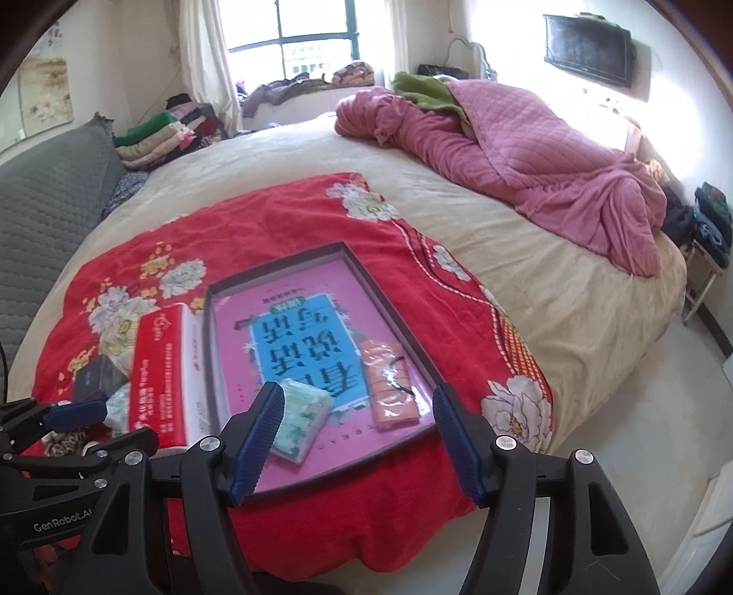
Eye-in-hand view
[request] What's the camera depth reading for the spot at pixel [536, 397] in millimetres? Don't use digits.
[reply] two hundred fifty-nine millimetres
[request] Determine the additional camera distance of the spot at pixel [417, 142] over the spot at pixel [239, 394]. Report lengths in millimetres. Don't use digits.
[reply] four hundred fifty-one millimetres
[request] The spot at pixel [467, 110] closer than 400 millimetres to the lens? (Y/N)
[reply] N
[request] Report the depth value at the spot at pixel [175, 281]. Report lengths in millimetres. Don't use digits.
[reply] four hundred forty-five millimetres
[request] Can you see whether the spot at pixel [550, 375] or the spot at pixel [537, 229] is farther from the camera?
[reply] the spot at pixel [537, 229]
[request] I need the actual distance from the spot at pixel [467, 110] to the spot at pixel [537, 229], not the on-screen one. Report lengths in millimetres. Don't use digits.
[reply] five hundred forty-four millimetres
